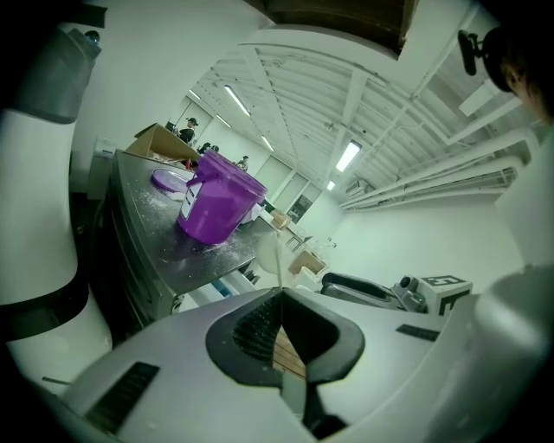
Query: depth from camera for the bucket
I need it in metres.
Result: 0.23 metres or so.
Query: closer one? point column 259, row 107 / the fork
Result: This image doesn't seem to have a fork in it.
